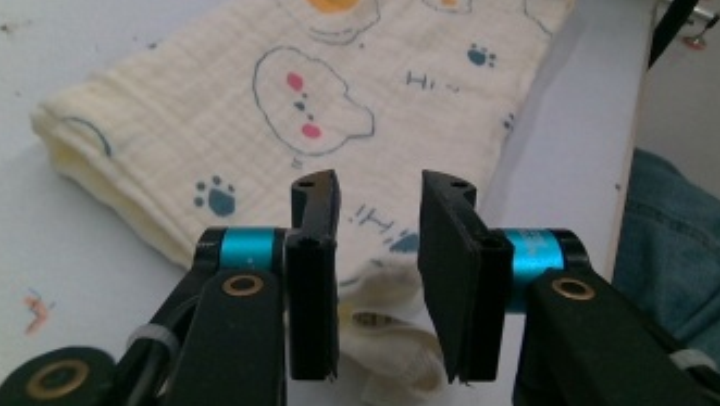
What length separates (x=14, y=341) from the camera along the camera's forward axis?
0.402 ft

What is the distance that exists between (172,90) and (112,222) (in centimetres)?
5.3

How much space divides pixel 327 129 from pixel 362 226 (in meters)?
0.052

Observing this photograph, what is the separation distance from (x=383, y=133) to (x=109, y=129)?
0.355 feet

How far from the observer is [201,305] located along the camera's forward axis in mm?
64

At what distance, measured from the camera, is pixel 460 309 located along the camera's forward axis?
7.9 cm

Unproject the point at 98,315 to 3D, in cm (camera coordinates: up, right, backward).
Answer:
(-3.3, -7.5, -13.2)

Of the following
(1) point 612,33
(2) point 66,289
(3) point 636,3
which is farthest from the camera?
(3) point 636,3

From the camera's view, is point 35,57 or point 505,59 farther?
point 505,59

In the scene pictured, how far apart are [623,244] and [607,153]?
108 millimetres

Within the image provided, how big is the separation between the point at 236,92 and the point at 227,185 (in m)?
0.044

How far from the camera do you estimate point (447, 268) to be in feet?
0.284

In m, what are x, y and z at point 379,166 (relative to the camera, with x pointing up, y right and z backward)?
(0.015, 0.008, -0.193)

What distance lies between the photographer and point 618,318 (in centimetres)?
6.5

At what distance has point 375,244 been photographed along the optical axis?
16.2cm

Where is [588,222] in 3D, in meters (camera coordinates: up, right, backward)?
(-0.008, 0.095, -0.202)

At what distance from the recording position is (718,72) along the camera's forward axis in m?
1.630

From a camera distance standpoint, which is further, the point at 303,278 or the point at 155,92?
the point at 155,92

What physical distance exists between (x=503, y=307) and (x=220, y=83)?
0.147m

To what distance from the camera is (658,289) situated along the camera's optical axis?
302 mm

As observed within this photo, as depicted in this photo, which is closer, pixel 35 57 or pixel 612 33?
pixel 35 57

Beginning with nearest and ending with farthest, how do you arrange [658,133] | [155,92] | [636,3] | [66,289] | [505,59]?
1. [66,289]
2. [155,92]
3. [505,59]
4. [636,3]
5. [658,133]

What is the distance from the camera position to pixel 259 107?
188 millimetres
